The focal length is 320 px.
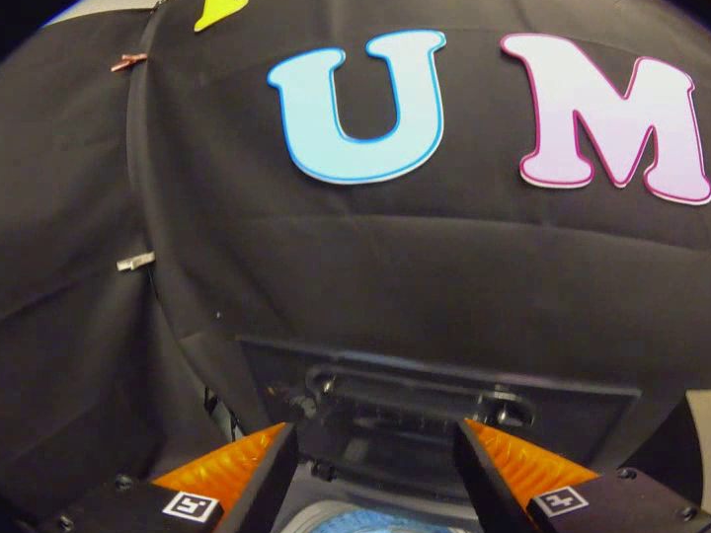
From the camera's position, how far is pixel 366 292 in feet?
2.009

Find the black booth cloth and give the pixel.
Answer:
[33,305]

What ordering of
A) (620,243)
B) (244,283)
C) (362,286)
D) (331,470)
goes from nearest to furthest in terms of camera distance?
1. (331,470)
2. (620,243)
3. (362,286)
4. (244,283)

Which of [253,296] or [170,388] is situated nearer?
[253,296]

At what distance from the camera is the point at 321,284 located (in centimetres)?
64.9

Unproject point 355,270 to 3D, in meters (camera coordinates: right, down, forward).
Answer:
(0.001, 0.009, 0.605)

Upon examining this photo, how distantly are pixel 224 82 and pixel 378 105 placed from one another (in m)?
0.376

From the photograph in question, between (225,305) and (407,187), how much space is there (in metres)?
0.578

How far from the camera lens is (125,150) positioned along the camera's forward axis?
69.1 cm

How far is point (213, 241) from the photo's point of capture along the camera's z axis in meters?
0.732

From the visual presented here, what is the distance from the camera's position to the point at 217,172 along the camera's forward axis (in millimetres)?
651

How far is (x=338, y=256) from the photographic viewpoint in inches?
23.95

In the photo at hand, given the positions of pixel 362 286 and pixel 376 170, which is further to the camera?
pixel 362 286

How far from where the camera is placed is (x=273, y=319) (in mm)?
747

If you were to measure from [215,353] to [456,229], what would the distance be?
785 mm

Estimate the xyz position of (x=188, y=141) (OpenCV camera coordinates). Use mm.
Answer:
(-406, -356, 655)

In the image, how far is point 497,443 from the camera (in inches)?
4.20

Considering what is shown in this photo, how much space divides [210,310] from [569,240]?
86.2 centimetres
